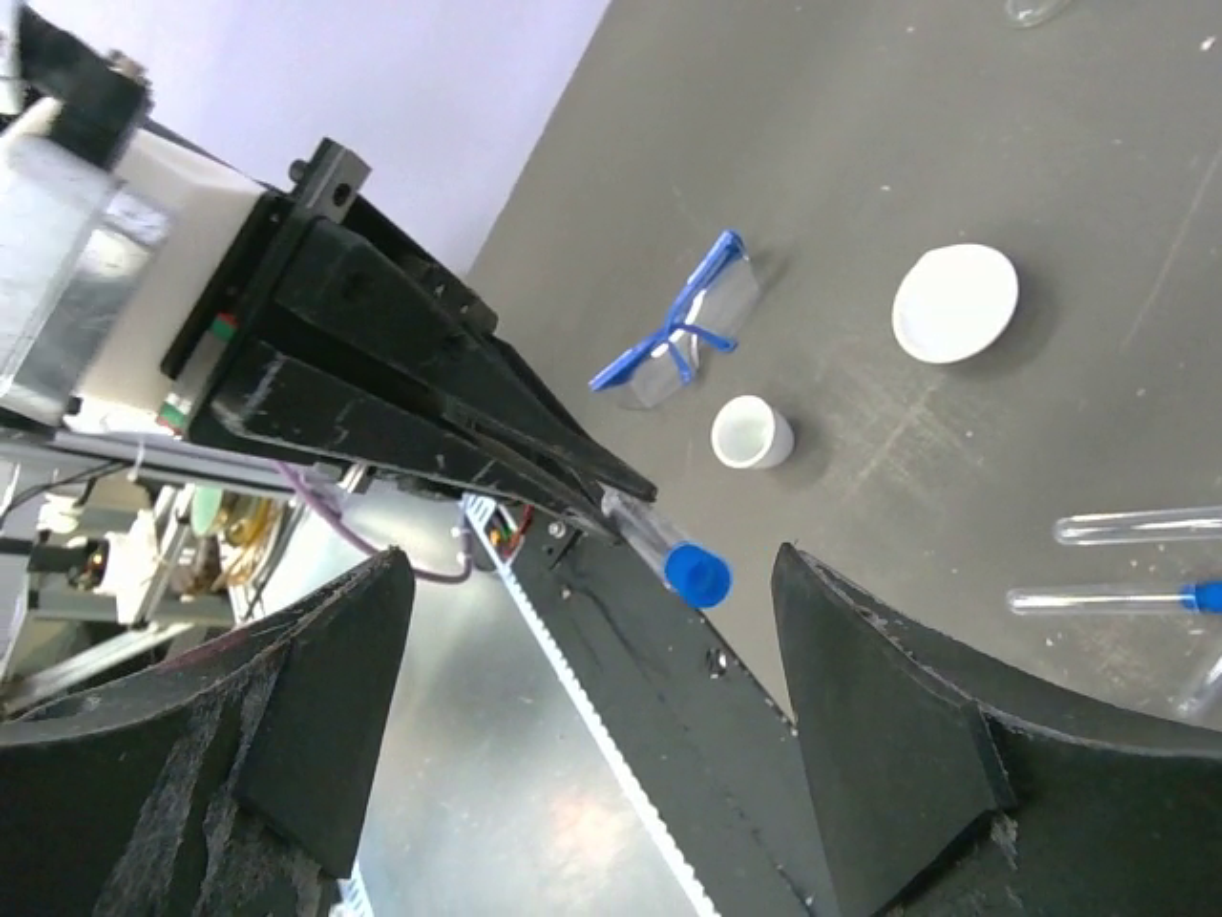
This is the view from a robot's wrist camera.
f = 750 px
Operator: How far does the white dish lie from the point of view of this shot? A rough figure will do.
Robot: 16 in.
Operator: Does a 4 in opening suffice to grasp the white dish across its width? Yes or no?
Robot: Yes.
